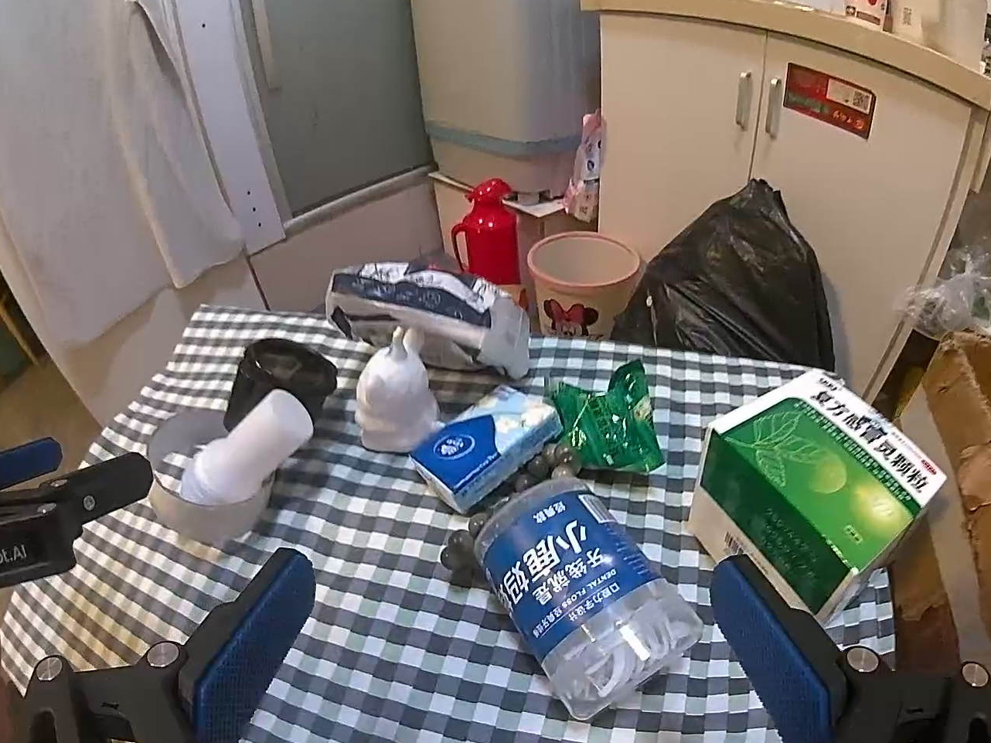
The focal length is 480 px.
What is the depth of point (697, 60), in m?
0.596
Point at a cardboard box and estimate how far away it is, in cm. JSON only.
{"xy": [808, 482], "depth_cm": 15.7}
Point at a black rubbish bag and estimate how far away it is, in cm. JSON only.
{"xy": [736, 286], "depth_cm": 67.0}
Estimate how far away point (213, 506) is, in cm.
22.0
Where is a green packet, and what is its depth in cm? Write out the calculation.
Pixel: (611, 432)
Edges: (562, 435), (652, 414)
Size in the image = √((652 - 562)² + (435 - 414)²) = 92 px
Actual size ≈ 5.0 cm
Depth = focal length × actual size / size in the image = 480 × 5.0 / 92 = 26.1 cm
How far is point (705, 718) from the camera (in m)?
0.167
